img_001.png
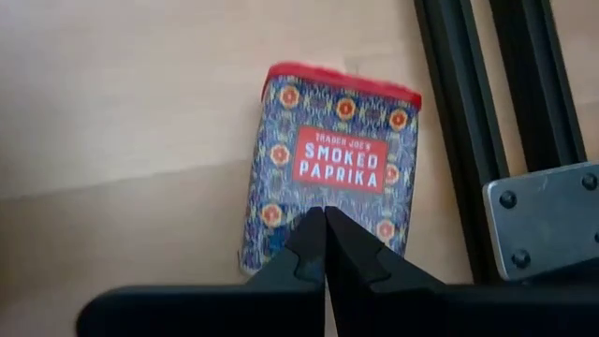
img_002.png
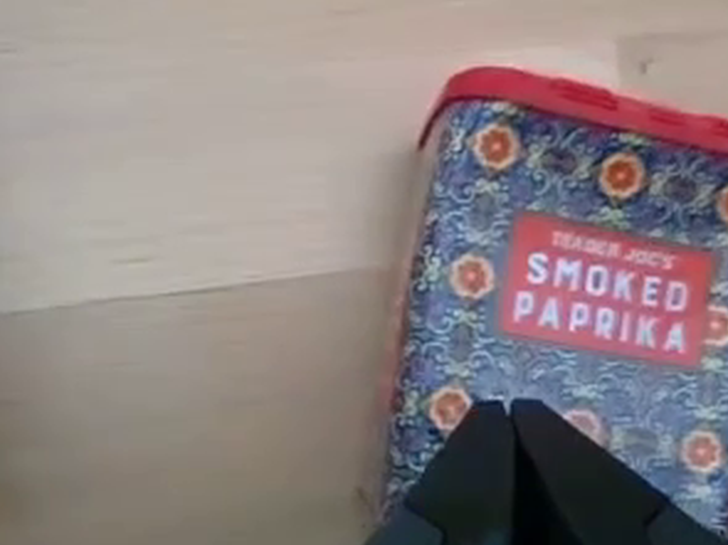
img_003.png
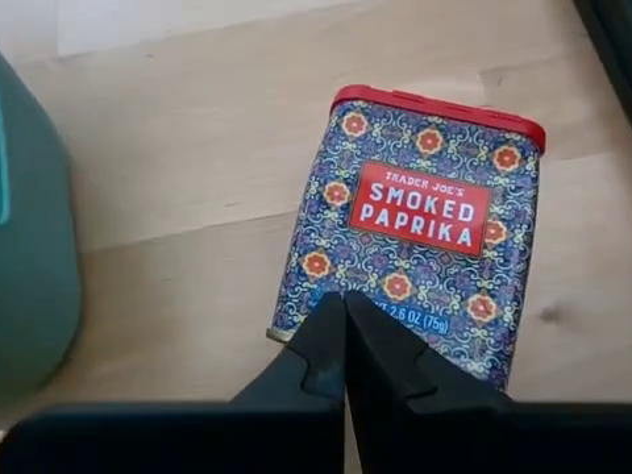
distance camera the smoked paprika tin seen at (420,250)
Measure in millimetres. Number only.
129
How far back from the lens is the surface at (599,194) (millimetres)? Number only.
169
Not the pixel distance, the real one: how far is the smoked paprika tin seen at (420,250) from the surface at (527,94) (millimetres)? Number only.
99
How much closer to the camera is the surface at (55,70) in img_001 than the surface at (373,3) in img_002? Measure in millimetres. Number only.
41
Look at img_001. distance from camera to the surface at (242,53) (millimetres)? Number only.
160
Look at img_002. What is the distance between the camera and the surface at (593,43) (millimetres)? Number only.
187
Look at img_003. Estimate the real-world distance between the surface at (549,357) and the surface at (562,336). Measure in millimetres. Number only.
9
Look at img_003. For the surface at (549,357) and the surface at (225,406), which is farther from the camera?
surface at (549,357)
